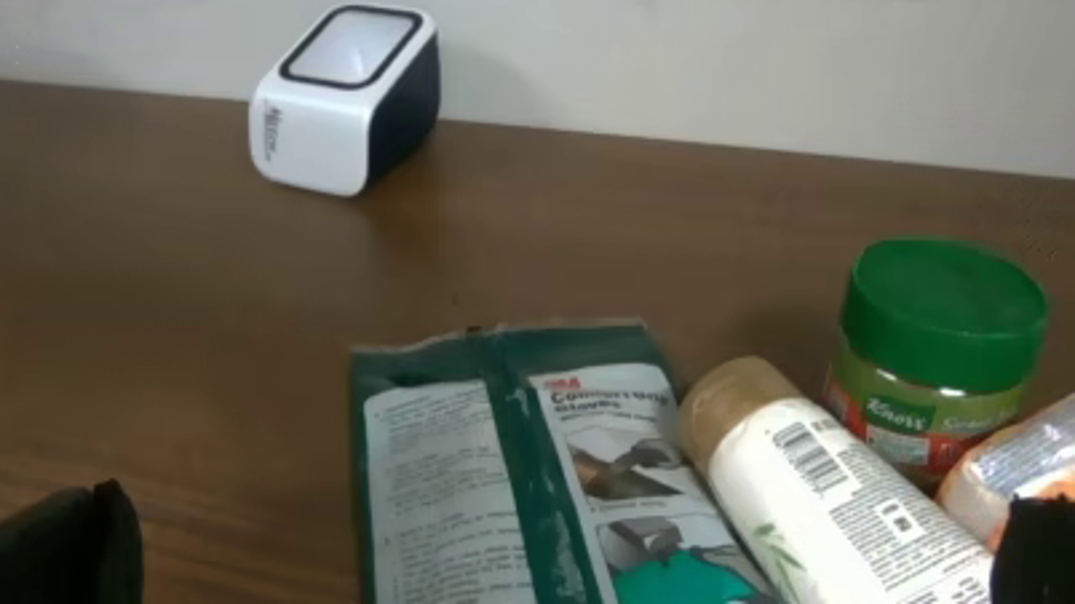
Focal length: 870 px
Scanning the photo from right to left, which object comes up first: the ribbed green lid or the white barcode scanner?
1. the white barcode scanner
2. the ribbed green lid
2.
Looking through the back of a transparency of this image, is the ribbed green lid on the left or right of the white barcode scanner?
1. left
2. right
1.
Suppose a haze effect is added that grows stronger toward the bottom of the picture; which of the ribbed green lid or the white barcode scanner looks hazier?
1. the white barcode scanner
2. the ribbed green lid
2.
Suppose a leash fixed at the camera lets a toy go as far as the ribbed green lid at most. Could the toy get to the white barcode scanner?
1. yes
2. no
2.
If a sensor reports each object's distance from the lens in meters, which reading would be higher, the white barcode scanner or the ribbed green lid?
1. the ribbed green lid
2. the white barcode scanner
2.
